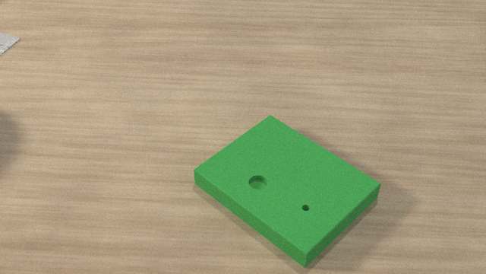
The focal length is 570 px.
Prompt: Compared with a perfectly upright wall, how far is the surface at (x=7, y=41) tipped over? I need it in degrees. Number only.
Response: 90

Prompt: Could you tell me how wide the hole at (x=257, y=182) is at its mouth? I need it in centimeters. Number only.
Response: 1

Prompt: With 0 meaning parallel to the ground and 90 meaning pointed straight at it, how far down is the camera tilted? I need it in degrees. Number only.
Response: 44

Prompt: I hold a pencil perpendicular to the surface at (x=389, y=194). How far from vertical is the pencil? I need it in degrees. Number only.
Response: 0

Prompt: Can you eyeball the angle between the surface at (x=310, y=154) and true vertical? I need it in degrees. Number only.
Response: 90

